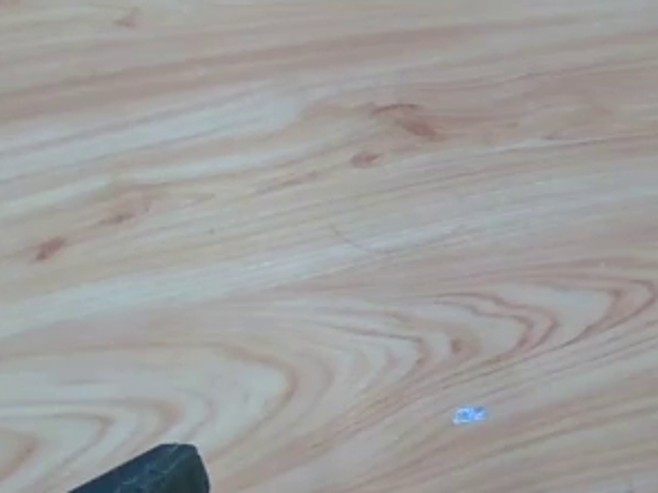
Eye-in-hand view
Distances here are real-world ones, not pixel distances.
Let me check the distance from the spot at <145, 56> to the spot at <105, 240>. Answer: 7.9 cm.
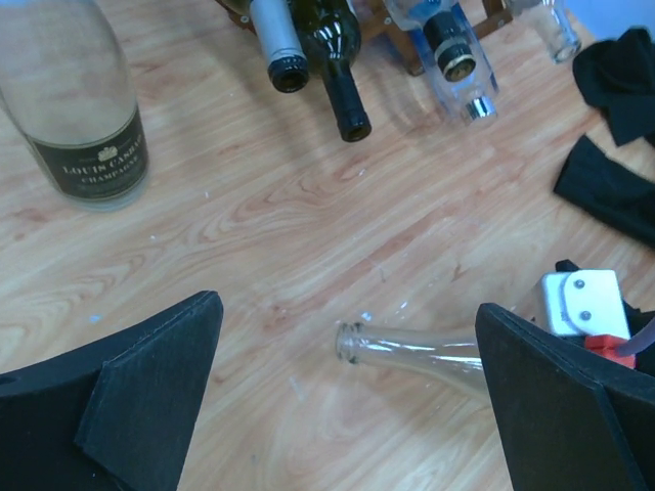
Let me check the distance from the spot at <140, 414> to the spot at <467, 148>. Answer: 51.2 cm.
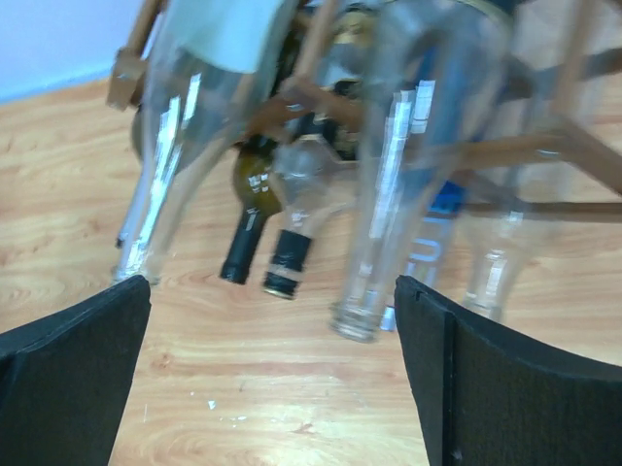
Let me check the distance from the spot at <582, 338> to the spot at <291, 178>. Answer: 31.6 cm.
